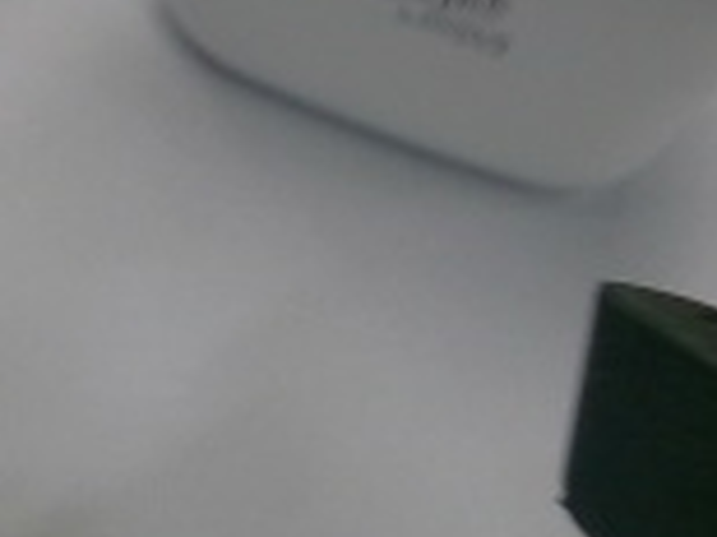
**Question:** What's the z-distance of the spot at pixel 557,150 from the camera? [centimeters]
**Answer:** about 19.2 centimeters

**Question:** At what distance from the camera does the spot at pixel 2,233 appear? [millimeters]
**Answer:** about 158 millimeters

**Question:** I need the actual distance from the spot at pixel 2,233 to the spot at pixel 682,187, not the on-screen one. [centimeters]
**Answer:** about 14.1 centimeters

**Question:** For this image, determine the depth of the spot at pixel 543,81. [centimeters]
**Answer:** about 17.9 centimeters

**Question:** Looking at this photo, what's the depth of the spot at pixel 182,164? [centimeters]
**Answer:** about 18.2 centimeters

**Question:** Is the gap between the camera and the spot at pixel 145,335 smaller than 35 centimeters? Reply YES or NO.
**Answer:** YES

